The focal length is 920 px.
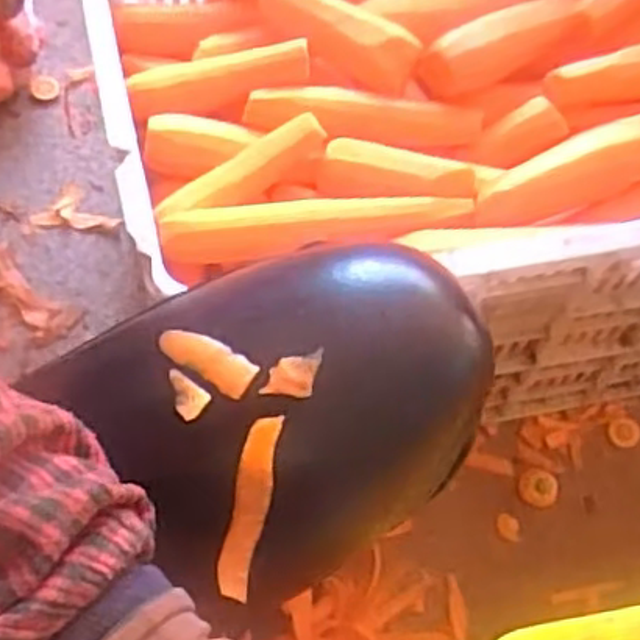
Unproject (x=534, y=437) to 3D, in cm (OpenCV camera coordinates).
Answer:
(19.9, 11.1, 86.5)

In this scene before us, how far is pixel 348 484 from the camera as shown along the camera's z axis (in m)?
0.423

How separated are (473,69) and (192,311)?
1.276 ft

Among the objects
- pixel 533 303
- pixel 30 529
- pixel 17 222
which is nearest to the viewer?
pixel 30 529

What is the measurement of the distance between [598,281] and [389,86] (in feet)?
0.715

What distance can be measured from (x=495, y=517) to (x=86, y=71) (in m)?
0.647

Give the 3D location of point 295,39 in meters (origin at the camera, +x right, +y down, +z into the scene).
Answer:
(-0.019, -0.207, 0.707)

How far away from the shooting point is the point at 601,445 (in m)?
0.873

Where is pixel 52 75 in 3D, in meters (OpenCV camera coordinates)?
(-0.292, -0.263, 1.016)

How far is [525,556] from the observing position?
0.810 m

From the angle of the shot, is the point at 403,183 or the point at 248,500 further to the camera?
the point at 403,183

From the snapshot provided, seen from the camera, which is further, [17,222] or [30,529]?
[17,222]

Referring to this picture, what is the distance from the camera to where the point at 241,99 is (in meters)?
0.693

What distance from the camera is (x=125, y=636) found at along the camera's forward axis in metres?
0.305

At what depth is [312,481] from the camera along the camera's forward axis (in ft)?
1.367

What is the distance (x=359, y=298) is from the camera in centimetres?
42.0

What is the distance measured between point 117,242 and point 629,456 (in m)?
0.537

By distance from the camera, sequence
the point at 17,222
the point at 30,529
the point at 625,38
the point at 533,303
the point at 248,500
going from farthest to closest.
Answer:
the point at 17,222
the point at 625,38
the point at 533,303
the point at 248,500
the point at 30,529

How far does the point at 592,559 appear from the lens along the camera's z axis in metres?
0.814

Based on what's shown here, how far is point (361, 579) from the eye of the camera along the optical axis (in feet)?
2.538

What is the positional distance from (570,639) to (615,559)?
353 mm

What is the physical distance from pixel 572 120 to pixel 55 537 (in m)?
0.582

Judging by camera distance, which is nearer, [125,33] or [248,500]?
[248,500]
